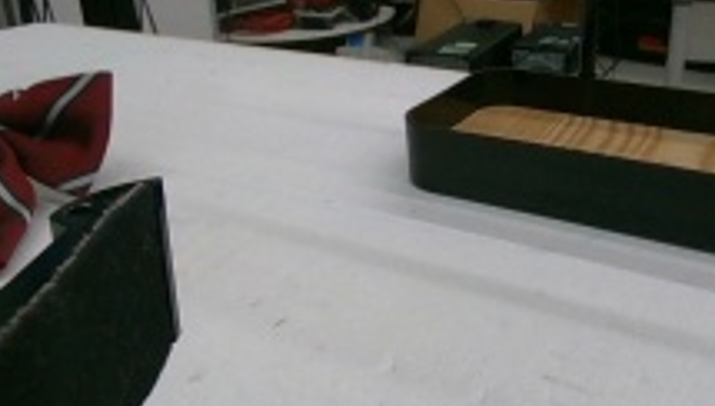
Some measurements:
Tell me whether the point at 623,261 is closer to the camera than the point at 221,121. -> Yes
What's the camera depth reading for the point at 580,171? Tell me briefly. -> Around 26.6 centimetres.
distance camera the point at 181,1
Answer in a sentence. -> It's about 244.9 centimetres away.
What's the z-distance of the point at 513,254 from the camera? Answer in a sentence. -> It's about 26.0 centimetres away.
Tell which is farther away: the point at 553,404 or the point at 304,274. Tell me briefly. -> The point at 304,274, I'd say.
